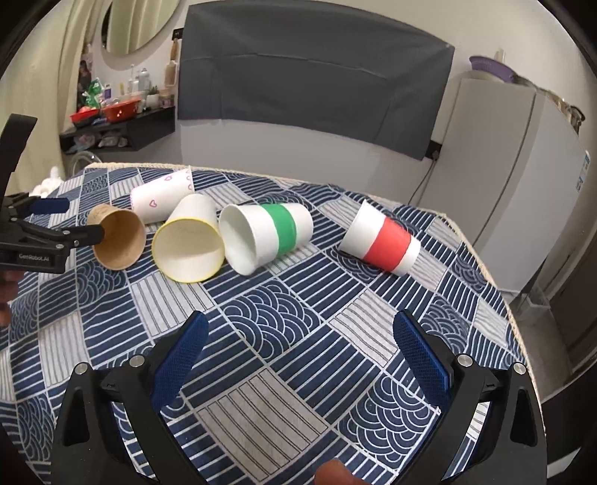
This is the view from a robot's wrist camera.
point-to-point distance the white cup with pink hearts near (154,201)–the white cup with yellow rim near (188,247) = 9.6 centimeters.
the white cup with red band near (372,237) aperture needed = 5.9 centimeters.
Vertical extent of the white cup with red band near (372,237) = 6.5 centimeters.
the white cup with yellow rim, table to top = 7.3 centimeters.
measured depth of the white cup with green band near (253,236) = 20.0 centimeters.
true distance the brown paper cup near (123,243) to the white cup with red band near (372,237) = 29.8 centimeters.
